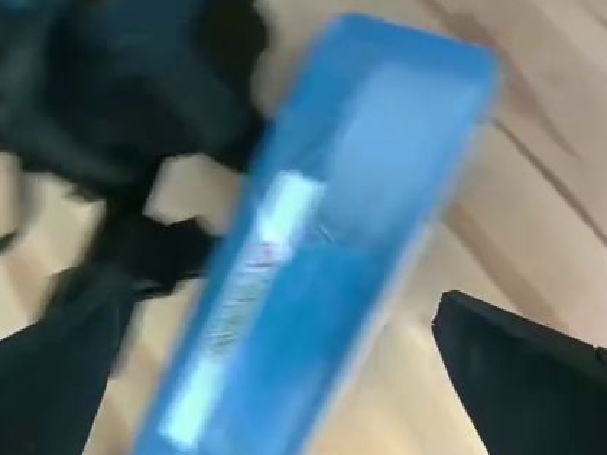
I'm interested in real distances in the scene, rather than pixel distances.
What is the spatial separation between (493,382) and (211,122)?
98 mm

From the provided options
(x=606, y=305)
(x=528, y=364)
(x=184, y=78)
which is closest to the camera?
(x=528, y=364)

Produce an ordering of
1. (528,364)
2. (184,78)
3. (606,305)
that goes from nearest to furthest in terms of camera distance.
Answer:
(528,364) < (184,78) < (606,305)

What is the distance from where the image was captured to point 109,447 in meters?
0.309

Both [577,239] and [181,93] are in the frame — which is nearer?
[181,93]

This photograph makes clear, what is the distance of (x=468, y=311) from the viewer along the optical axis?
3.91 inches

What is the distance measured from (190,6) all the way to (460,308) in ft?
0.356

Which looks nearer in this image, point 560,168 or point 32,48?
point 32,48

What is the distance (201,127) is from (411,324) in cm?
16.2

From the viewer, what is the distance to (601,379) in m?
0.071

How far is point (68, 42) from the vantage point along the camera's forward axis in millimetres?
137

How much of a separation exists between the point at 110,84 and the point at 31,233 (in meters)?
0.242

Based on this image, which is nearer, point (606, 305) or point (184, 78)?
point (184, 78)

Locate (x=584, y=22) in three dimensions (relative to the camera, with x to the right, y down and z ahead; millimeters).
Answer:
(124, -92, 229)

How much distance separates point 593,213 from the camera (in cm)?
22.7

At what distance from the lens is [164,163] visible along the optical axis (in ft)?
0.547

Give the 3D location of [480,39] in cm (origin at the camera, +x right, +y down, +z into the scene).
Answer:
(8.4, -9.1, 24.1)

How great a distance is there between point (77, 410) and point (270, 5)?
0.831 feet

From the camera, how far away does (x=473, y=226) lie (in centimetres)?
24.1

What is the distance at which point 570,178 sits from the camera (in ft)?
0.753

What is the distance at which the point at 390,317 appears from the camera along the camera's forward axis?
253mm

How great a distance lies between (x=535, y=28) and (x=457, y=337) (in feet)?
0.624

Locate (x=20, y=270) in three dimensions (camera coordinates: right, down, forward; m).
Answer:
(-0.212, 0.032, 0.329)
